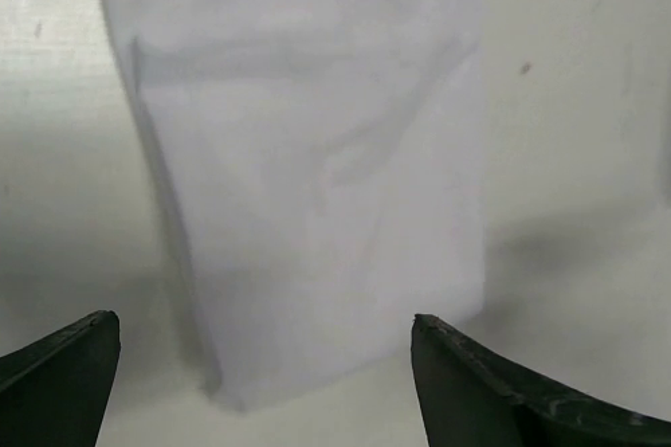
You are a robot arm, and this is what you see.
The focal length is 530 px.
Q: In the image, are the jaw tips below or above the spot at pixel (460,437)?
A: above
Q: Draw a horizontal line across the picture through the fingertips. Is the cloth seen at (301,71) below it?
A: no
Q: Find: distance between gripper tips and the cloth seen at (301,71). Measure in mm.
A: about 169 millimeters
